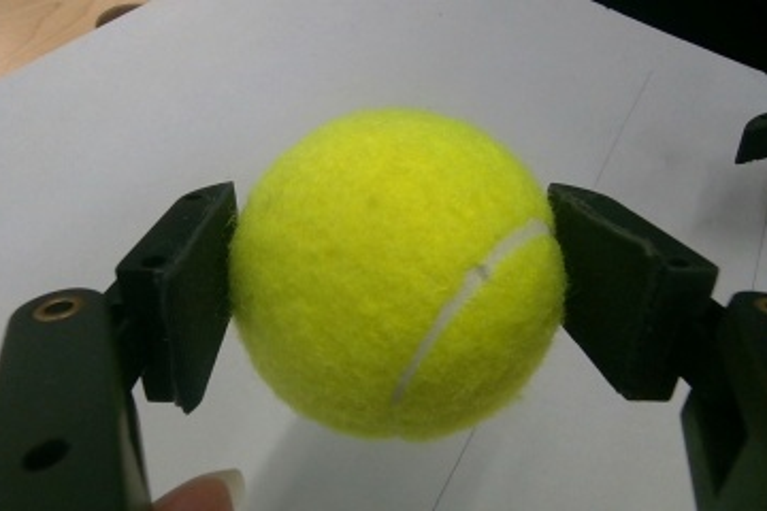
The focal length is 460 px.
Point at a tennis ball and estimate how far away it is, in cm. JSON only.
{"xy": [395, 271], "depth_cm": 7.8}
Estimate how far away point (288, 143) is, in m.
0.25
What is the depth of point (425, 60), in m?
0.31
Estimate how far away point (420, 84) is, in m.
0.29
